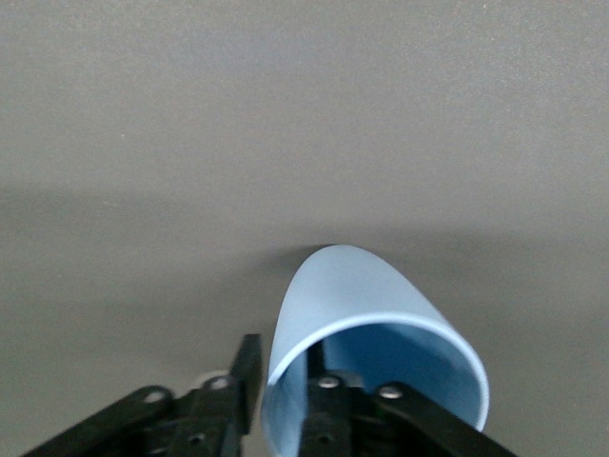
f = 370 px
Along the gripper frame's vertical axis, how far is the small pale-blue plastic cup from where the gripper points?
About 3.9 centimeters up.
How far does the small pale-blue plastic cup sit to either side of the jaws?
Looks like 2.5 centimeters to the right.
